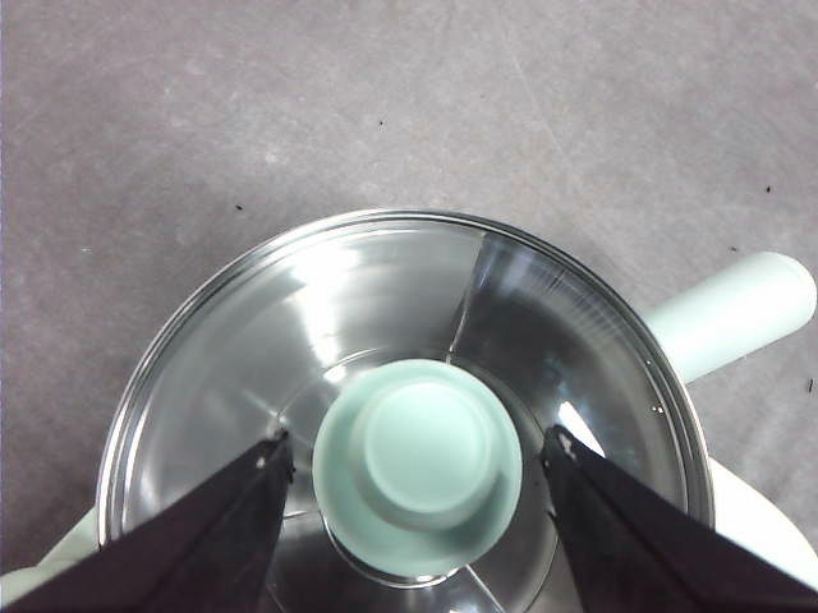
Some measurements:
Q: How wide should I open the fingers to get around the knob at (417, 462)?
A: 5cm
Q: How far into the scene is the knob at (417, 462), counting from the camera?
A: 11cm
